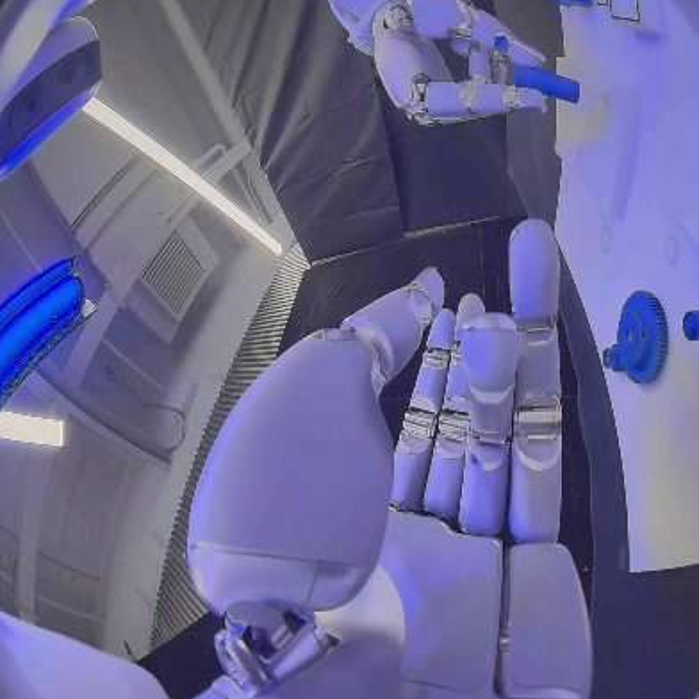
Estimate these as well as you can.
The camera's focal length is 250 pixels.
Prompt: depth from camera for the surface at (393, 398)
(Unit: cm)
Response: Roughly 77.9 centimetres.

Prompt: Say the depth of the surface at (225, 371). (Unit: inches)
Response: Roughly 53.8 inches from the viewpoint.

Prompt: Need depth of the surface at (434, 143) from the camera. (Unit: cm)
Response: Roughly 86.0 centimetres from the viewpoint.

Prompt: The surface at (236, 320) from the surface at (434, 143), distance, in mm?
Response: Just about 1457 millimetres.

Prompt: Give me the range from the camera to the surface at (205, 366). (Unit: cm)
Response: Around 140.7 centimetres.

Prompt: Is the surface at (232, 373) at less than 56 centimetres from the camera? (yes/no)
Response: No

